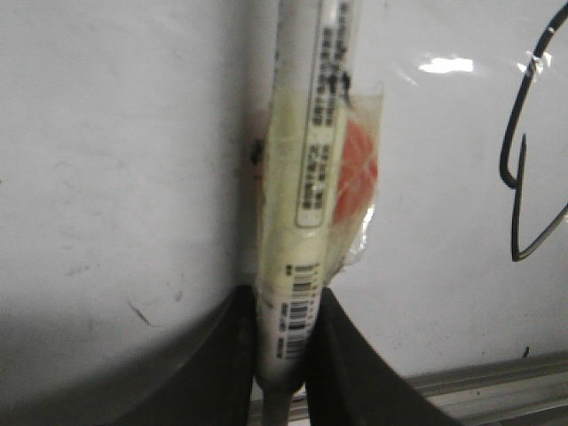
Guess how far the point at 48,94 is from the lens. It's 8.7 cm away.
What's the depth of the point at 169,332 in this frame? The point at 169,332 sits about 11.5 cm away.
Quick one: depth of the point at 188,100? The camera is 9.6 cm from the point at 188,100.
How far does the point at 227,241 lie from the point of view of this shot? Depth: 11.2 cm.
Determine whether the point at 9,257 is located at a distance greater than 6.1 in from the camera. no
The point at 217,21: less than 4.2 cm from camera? no
